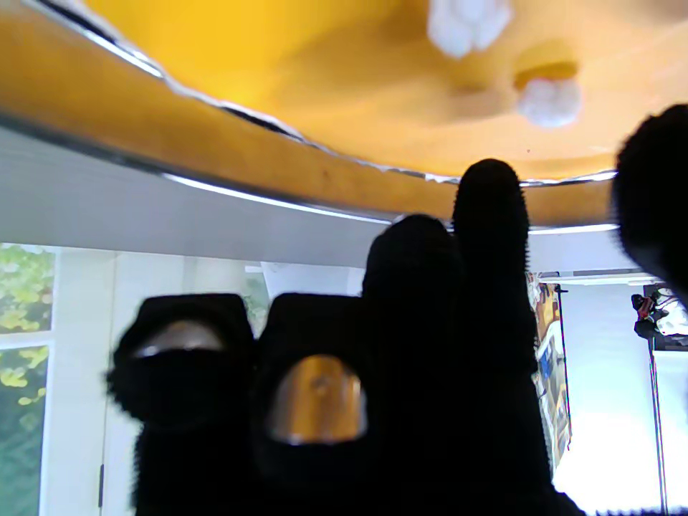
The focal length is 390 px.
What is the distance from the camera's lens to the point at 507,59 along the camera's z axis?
2.97 inches

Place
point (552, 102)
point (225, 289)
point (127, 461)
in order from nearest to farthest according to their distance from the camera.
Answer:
1. point (552, 102)
2. point (127, 461)
3. point (225, 289)

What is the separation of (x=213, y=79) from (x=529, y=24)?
0.061 m

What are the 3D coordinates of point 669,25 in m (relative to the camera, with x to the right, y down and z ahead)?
(0.058, -0.041, 0.065)

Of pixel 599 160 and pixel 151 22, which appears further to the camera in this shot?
pixel 599 160

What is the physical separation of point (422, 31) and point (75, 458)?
437 millimetres

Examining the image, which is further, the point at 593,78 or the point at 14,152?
the point at 14,152

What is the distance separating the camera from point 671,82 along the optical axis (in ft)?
0.268

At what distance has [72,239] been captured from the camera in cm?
30.2

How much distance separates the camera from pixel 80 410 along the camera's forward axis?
359 mm

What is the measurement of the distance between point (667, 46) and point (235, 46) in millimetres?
81

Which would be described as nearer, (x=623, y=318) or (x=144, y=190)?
(x=144, y=190)

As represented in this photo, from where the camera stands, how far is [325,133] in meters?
0.109

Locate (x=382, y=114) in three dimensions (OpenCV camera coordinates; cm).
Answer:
(1.0, -3.6, 9.7)

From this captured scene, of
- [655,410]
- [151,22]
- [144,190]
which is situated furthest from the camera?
[655,410]

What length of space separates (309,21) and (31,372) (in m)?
0.390

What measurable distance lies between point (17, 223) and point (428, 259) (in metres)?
0.263

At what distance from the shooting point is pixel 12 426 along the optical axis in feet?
1.062

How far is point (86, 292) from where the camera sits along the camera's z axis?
36.4 cm

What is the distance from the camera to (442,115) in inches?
3.87

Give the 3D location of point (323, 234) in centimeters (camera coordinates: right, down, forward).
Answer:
(-1.5, -1.8, 30.0)

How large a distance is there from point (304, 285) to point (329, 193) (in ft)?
1.454

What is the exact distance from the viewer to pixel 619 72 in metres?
0.079
